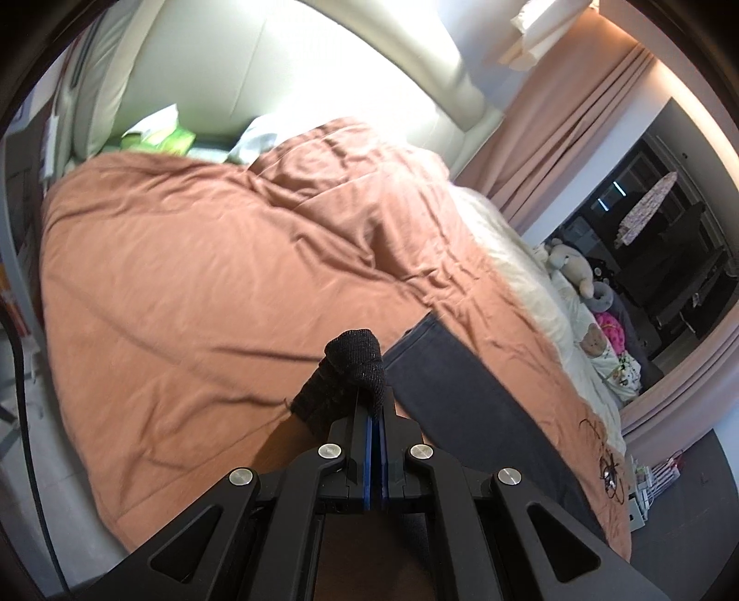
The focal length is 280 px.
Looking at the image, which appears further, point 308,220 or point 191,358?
point 308,220

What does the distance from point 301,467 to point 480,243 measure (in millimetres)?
968

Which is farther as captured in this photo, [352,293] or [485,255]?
[485,255]

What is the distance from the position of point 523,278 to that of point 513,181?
2.230ft

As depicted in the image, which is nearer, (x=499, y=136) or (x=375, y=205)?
(x=375, y=205)

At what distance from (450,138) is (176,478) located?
4.873 feet

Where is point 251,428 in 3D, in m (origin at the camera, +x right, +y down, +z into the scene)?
(-0.103, 0.094, 0.217)

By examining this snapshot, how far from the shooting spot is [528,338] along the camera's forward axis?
764mm

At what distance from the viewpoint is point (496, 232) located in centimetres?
107.1

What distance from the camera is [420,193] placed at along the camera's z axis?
0.602 m

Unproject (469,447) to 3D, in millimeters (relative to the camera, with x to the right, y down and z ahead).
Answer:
(140, 181, 358)

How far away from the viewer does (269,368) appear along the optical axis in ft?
0.884

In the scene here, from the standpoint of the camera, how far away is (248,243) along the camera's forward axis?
1.191 ft

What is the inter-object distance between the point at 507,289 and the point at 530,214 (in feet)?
2.471

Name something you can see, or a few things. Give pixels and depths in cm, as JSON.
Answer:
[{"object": "cream sheet", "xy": [522, 272], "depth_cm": 93.1}, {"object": "cream padded headboard", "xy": [295, 83], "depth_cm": 45.6}, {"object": "rust-orange quilted bedspread", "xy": [222, 277], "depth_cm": 30.3}, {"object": "green packet", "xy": [175, 139], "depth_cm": 31.9}]

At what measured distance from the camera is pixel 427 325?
0.493 m

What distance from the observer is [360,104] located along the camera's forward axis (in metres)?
0.643

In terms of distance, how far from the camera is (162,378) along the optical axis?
191 mm
